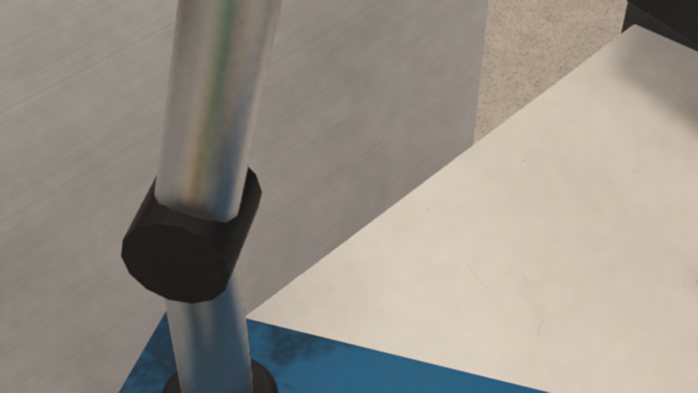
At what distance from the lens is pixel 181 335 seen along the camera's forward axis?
540 millimetres

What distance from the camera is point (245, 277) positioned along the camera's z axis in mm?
1005

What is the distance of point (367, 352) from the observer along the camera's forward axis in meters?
0.671

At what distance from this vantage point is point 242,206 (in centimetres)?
49.9

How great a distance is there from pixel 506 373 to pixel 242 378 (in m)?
0.183

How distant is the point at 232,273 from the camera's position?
518 mm

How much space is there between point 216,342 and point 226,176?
0.119m

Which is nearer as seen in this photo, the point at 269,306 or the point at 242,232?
the point at 242,232

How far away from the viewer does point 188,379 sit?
565mm

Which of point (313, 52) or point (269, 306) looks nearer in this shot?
point (269, 306)

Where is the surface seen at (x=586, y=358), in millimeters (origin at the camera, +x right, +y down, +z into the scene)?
(156, 106, 668)

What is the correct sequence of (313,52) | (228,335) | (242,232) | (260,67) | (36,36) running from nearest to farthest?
(260,67) < (242,232) < (228,335) < (36,36) < (313,52)

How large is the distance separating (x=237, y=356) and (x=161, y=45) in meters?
0.303

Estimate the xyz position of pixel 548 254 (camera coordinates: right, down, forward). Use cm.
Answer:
(14.4, 4.2, 73.8)

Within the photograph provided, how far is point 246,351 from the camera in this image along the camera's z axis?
56.8 centimetres

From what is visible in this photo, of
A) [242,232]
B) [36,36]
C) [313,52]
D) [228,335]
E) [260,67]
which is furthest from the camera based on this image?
[313,52]

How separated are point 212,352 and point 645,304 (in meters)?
0.319

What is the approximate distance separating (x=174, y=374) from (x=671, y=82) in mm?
518

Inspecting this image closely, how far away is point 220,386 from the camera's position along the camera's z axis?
0.565 m

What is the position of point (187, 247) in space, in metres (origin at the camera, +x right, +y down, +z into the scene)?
(-0.075, 0.024, 0.476)

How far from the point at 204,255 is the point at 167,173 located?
0.140 feet

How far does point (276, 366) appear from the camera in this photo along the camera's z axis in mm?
663
